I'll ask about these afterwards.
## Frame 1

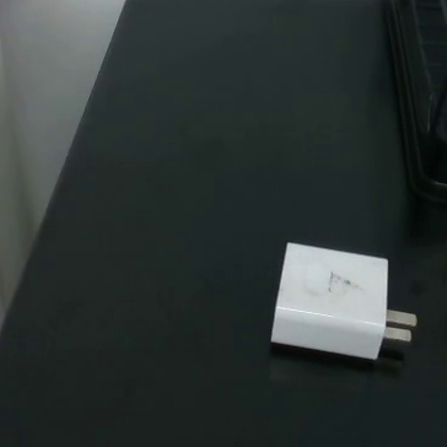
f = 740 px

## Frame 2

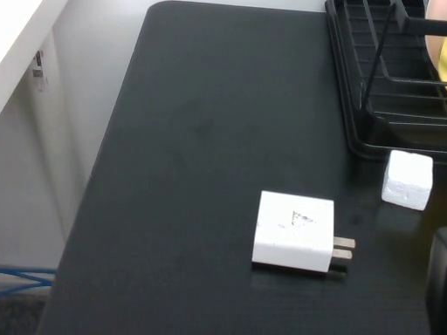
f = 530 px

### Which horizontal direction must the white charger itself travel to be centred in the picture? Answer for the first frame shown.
Left

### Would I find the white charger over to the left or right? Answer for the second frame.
Right

